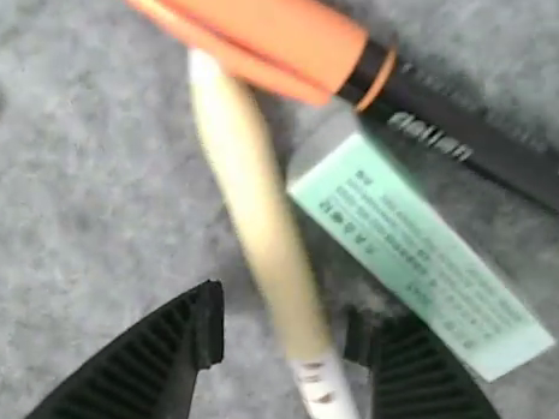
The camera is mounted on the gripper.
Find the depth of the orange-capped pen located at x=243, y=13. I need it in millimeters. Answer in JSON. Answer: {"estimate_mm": 86}
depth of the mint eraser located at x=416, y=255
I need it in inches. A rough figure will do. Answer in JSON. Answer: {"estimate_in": 4}
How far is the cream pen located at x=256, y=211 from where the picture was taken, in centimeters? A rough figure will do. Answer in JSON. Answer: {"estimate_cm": 10}
